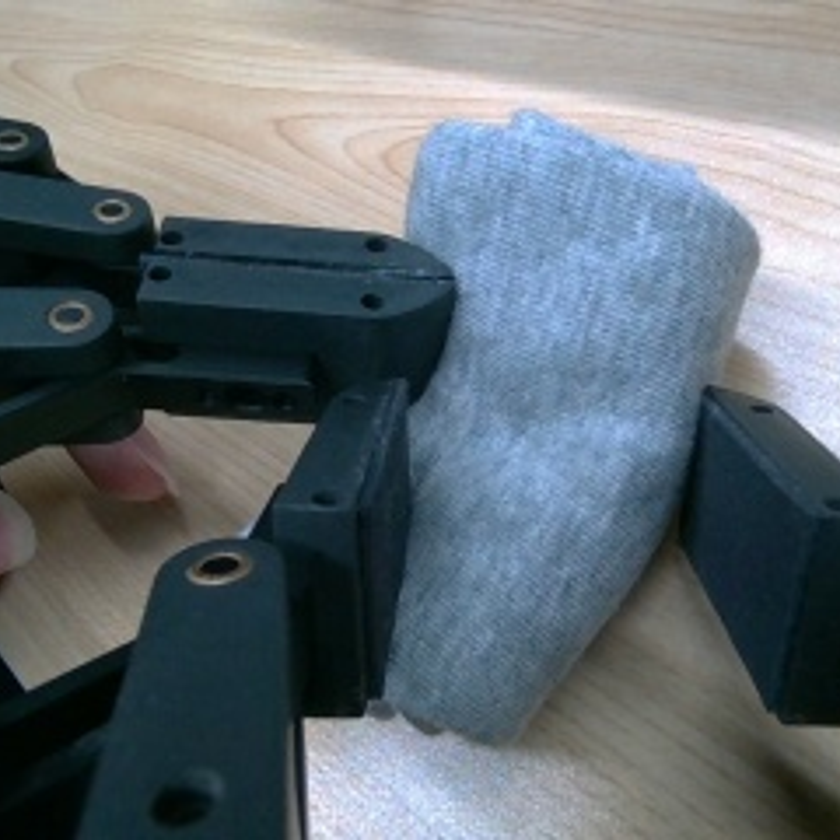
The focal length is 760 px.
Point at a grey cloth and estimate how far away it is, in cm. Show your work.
Location: (596, 250)
Opposite edges: (418, 718), (610, 143)
Span in the image = sqrt((610 - 418)**2 + (718 - 143)**2) = 606 px
Physical span ~ 7.3 cm
Depth = focal length * physical span / span in the image = 760 * 7.3 / 606 = 9.2 cm
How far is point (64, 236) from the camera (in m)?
0.103
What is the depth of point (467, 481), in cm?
9.6
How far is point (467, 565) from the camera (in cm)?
8.9
